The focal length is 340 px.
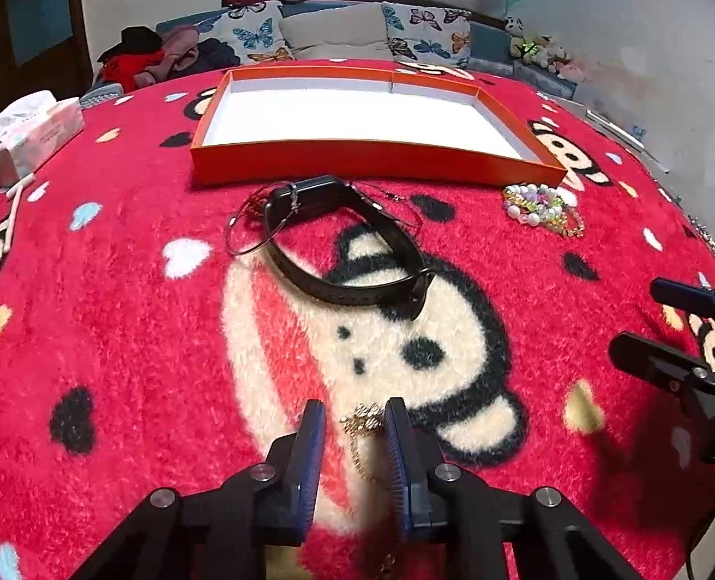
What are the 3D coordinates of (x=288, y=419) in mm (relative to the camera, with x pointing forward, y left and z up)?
(122, 27, -50)

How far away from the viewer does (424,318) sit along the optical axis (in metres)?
0.158

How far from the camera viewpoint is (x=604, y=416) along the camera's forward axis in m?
0.132

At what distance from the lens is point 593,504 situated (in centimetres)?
10.4

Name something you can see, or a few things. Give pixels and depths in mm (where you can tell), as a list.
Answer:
- gold chain necklace [362, 433]
- red blanket [110, 324]: 137 mm

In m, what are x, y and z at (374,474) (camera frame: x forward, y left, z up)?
(0.112, -0.007, -0.069)

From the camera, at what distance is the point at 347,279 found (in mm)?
167

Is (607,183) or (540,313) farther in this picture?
(607,183)

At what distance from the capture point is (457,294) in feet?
0.556

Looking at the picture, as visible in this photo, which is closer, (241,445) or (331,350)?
(241,445)

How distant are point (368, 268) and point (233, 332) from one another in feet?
0.246

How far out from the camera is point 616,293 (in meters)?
0.190

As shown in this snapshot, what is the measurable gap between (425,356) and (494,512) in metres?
0.091

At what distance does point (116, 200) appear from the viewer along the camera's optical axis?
19.7cm

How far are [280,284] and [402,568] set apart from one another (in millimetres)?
137

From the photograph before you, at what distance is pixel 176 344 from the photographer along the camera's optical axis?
0.135 meters

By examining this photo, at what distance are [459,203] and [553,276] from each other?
0.084 metres

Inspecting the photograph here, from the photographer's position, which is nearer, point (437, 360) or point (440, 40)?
point (437, 360)
